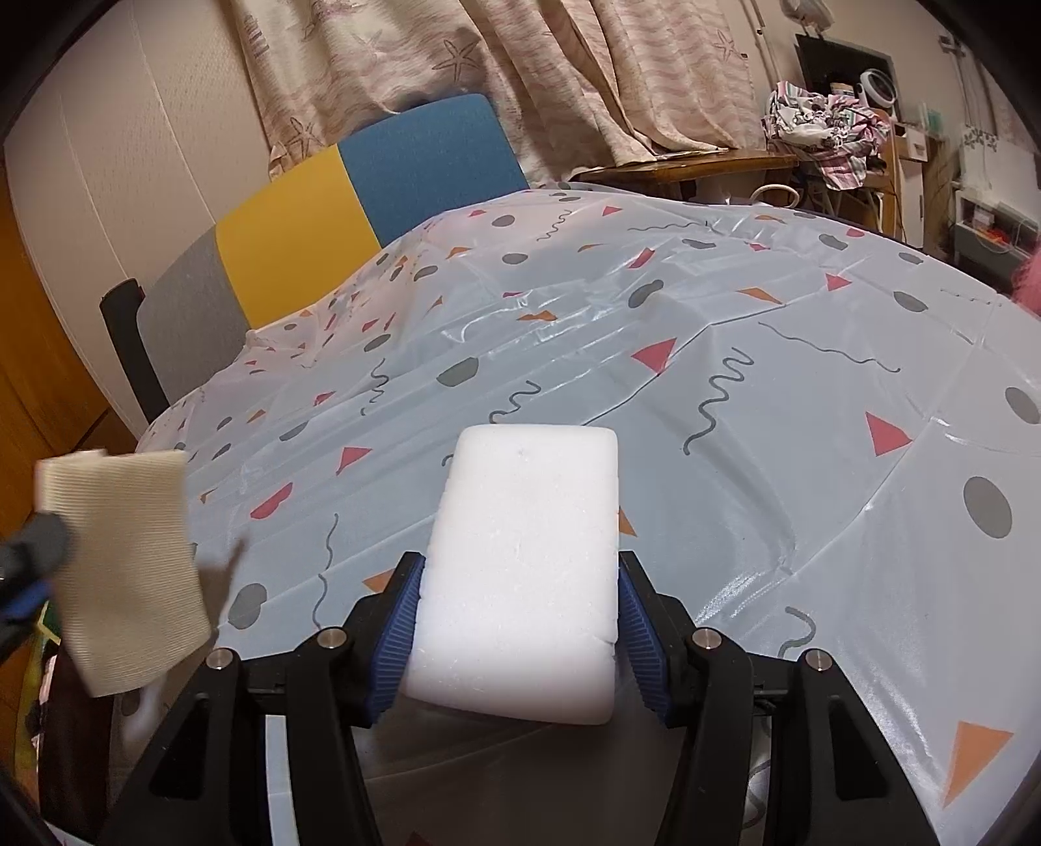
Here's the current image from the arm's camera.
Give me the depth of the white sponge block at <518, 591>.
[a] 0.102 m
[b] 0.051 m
a
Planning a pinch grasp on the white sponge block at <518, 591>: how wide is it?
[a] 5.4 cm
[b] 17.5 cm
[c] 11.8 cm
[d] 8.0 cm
a
